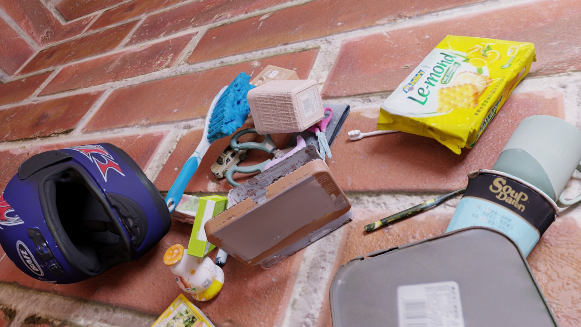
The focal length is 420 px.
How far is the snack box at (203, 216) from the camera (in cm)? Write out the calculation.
Edge pixels: (214, 195), (199, 257)
Physical span across the view: about 10.3 cm
Span in pixels = sqrt((214 - 199)^2 + (257 - 195)^2) = 64 px
Distance = focal length * physical span / span in pixels = 420 * 10.3 / 64 = 67.6 cm
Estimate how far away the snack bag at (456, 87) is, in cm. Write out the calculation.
Edge pixels: (378, 128), (532, 43)
Physical span across the view: about 28.7 cm
Span in pixels = sqrt((532 - 378)^2 + (128 - 43)^2) = 176 px
Distance = focal length * physical span / span in pixels = 420 * 28.7 / 176 = 68.5 cm
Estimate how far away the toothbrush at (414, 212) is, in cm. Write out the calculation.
Edge pixels: (364, 230), (465, 190)
Physical span across the view: about 15.8 cm
Span in pixels = sqrt((465 - 364)^2 + (230 - 190)^2) = 109 px
Distance = focal length * physical span / span in pixels = 420 * 15.8 / 109 = 60.9 cm
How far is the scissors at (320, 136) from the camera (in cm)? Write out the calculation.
Edge pixels: (325, 107), (323, 160)
Physical span across the view: about 10.1 cm
Span in pixels = sqrt((325 - 323)^2 + (160 - 107)^2) = 53 px
Distance = focal length * physical span / span in pixels = 420 * 10.1 / 53 = 80.0 cm
